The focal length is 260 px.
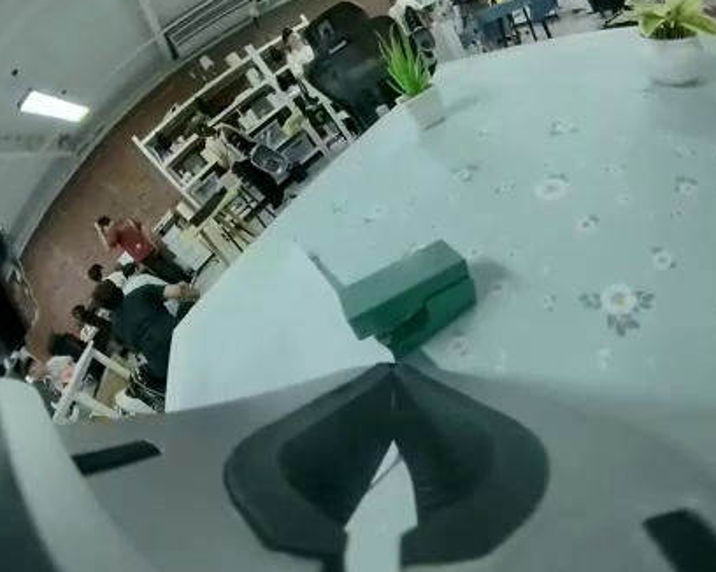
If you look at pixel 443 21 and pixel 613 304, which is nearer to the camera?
pixel 613 304

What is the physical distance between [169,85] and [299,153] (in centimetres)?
240.3

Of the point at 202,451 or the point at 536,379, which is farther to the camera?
the point at 202,451

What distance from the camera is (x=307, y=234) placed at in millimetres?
303

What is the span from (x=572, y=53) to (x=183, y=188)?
4.217 metres

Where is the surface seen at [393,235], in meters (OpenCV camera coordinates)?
(0.028, -0.039, 0.202)

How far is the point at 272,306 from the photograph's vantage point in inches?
9.90

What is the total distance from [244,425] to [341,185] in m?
0.291

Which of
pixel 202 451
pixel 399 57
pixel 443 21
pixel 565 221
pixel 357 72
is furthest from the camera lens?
pixel 443 21

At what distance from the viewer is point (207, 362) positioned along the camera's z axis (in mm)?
267

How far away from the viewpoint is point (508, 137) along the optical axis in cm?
18.3

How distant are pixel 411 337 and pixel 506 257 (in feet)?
0.222

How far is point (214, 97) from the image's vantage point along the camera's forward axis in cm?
302.6

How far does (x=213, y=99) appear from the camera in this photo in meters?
3.027

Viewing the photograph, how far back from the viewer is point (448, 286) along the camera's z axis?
0.380 feet

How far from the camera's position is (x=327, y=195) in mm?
345

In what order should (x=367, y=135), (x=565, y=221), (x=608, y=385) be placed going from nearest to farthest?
(x=608, y=385), (x=565, y=221), (x=367, y=135)

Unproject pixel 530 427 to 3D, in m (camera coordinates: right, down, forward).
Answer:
(0.062, 0.056, 0.084)

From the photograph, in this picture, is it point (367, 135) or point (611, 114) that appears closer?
point (611, 114)

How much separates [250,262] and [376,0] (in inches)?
221.24

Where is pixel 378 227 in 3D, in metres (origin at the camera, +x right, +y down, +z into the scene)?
(0.017, -0.050, 0.223)

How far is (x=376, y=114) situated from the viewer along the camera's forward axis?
46.47 inches
